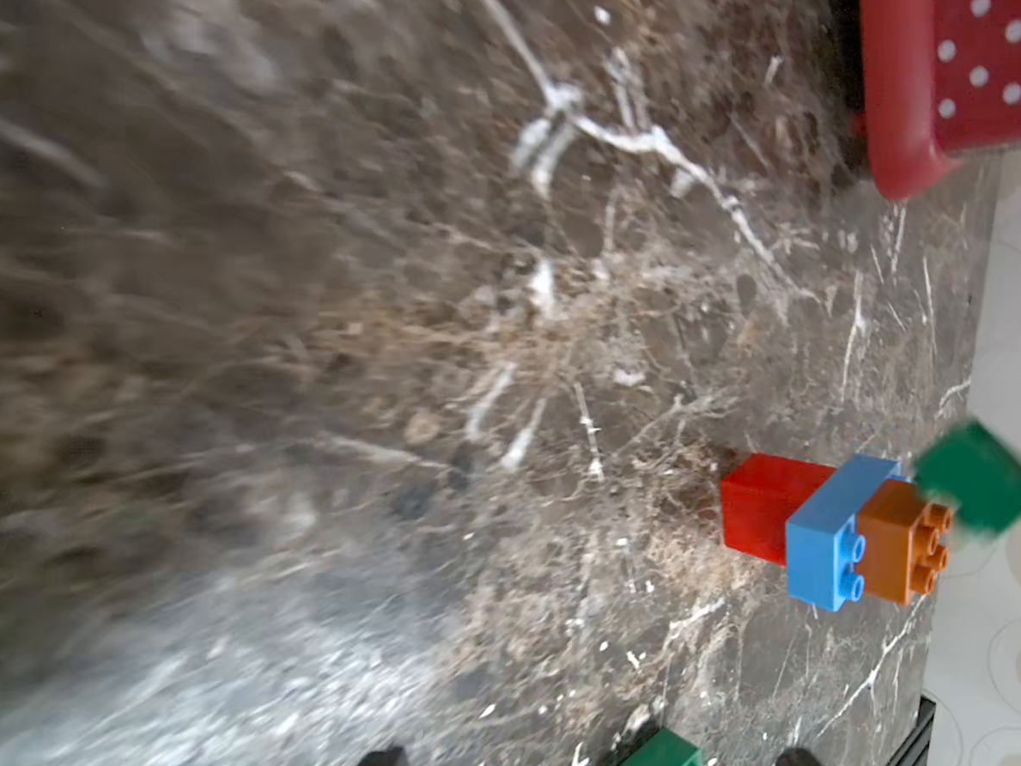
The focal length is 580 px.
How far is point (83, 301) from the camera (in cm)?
9.9
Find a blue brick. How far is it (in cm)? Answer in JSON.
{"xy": [824, 542], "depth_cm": 20.7}
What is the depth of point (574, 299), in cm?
17.8
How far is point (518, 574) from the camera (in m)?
0.179
